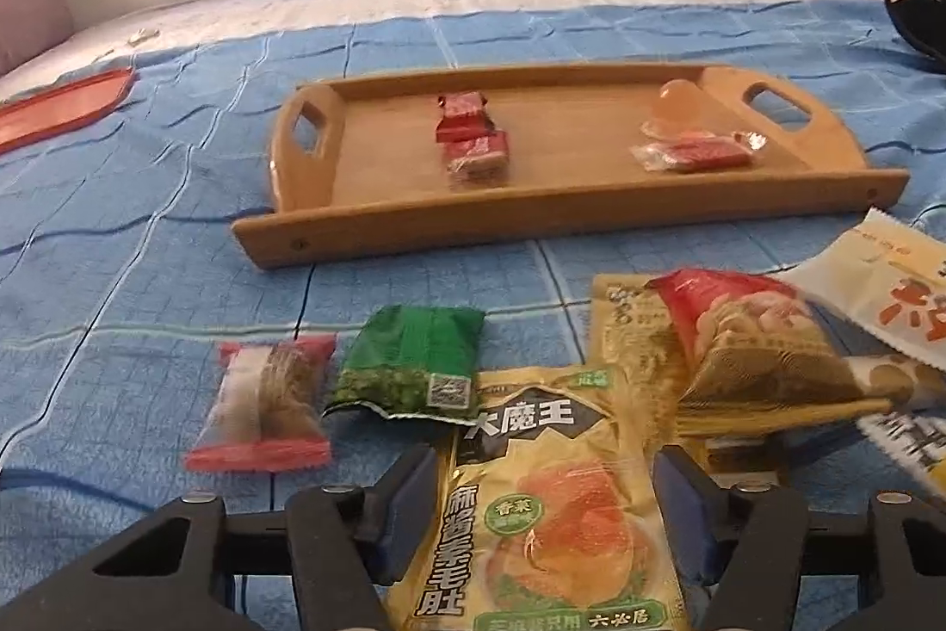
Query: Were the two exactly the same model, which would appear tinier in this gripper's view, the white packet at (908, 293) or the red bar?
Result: the red bar
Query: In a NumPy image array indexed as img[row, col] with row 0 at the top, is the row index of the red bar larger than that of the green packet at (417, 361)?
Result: no
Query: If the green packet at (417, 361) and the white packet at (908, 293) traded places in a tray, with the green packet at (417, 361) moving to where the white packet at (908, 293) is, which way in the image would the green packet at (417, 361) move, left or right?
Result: right
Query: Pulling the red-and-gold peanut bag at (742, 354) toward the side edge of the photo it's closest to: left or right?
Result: right
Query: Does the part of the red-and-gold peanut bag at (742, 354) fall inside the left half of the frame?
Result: no
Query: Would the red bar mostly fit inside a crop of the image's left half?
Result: no
